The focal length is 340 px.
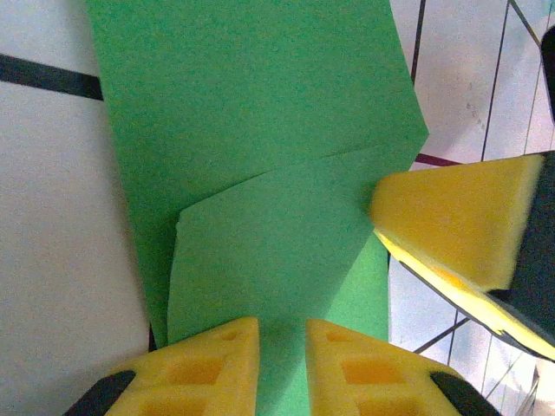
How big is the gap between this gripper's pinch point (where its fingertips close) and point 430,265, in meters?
0.047

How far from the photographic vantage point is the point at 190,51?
0.071m

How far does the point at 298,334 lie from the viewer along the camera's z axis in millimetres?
106

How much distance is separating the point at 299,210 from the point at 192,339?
0.044m

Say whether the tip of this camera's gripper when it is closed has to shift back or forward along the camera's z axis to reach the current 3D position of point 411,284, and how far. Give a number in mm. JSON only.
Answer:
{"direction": "forward", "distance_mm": 70}

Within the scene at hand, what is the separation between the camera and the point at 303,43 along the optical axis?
92mm

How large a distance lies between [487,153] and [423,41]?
0.109 metres

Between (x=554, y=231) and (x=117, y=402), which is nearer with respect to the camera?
(x=117, y=402)

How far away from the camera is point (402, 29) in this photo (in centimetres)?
12.5

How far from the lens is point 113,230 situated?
67 mm

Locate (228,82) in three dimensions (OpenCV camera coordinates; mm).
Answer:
(-11, -29, 78)

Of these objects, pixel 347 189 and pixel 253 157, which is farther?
pixel 347 189

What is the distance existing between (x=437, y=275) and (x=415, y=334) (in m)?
0.089

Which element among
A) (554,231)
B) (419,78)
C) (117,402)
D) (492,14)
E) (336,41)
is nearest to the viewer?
(117,402)

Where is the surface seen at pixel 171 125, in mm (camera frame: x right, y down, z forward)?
(-22, -18, 71)

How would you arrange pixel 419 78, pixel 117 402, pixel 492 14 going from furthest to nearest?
pixel 492 14 → pixel 419 78 → pixel 117 402

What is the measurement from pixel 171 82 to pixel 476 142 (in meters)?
0.187

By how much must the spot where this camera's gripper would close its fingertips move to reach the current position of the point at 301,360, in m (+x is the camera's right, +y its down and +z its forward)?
(0.007, 0.014, 0.015)

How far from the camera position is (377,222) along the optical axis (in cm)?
10.5

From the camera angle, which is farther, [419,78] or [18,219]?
[419,78]

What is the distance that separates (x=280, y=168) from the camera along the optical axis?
9.3cm

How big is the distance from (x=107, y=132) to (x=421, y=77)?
4.97 inches

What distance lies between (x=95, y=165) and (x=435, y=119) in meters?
0.144

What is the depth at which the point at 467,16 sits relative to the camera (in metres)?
0.161

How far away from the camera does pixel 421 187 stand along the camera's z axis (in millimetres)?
95

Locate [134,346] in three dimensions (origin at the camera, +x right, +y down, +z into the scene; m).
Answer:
(-0.030, 0.029, 0.074)

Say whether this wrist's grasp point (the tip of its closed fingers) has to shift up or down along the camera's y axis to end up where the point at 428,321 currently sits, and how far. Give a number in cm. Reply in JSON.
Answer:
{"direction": "down", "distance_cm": 2.7}
